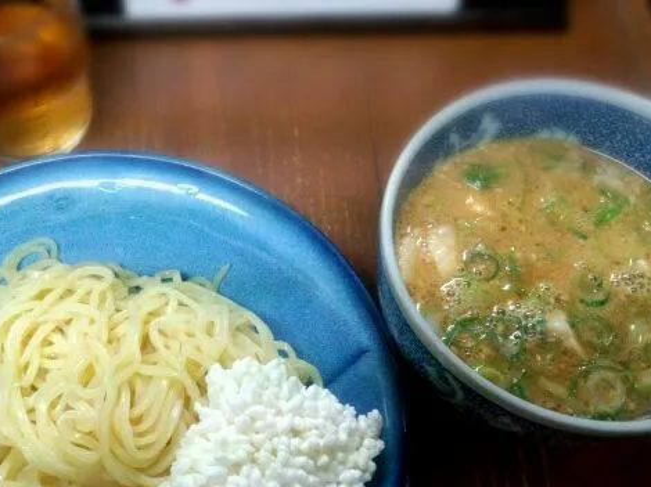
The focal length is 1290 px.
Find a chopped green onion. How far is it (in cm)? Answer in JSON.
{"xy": [600, 390], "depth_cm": 44.8}
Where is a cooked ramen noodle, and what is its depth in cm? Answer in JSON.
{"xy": [81, 418], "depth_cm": 47.2}
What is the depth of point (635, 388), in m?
0.448
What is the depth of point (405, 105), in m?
0.589
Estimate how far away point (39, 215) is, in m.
0.516
